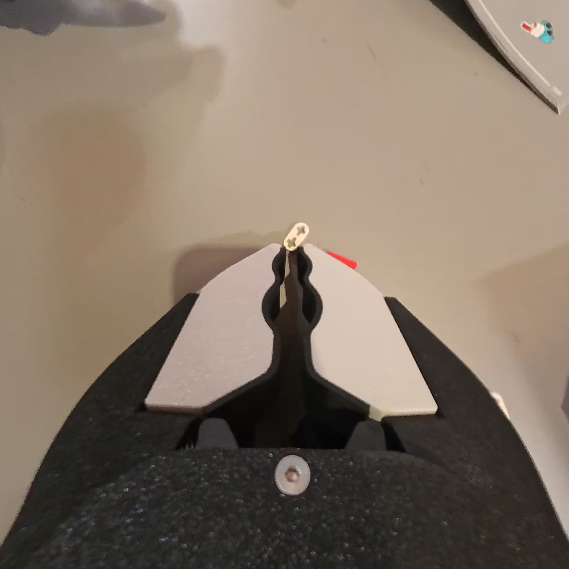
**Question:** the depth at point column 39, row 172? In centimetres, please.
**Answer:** I'd say 15.0 cm.

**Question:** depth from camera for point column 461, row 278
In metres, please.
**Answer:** 0.145 m from the camera.

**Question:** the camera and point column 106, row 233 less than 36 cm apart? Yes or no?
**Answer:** yes

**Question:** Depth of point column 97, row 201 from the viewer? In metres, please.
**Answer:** Close to 0.149 m.

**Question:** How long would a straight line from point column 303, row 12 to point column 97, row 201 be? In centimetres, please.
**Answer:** About 15.6 cm.

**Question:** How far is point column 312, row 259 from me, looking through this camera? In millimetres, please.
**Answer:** 114 mm, roughly.

